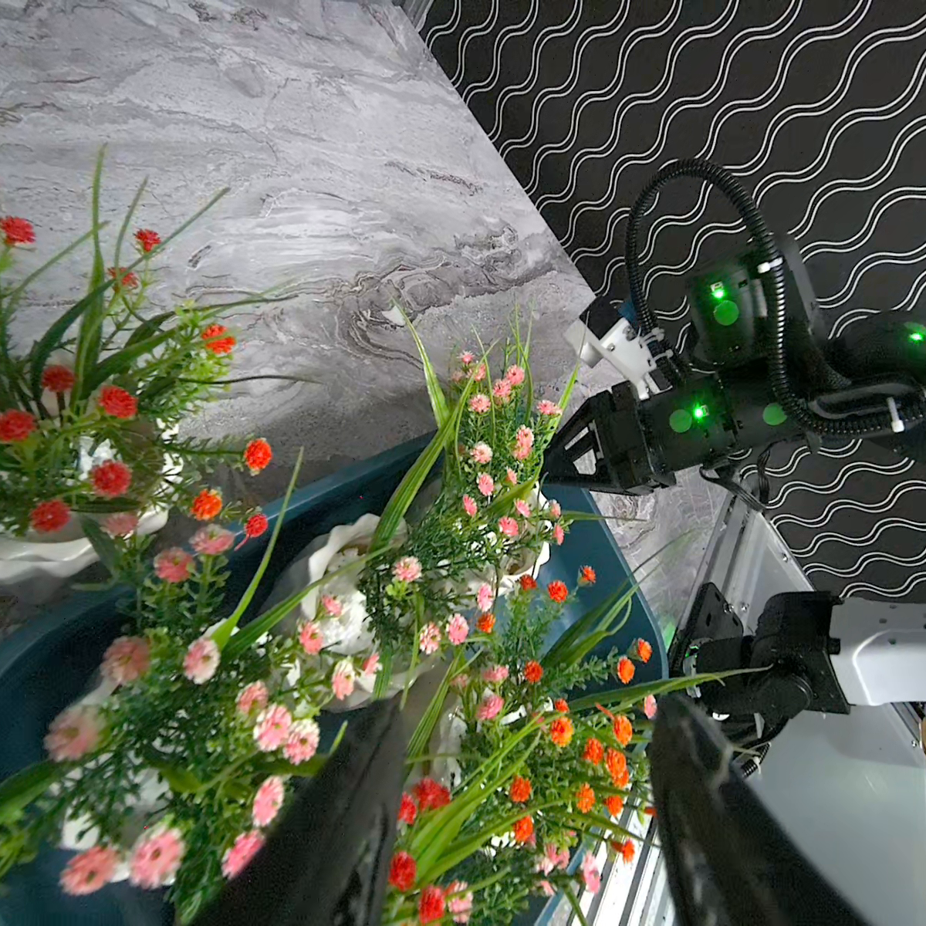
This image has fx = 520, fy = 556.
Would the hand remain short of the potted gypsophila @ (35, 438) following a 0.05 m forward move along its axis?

Yes.

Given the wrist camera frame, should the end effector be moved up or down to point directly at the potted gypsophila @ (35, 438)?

Up.

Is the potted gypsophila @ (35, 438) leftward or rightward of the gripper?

Left.

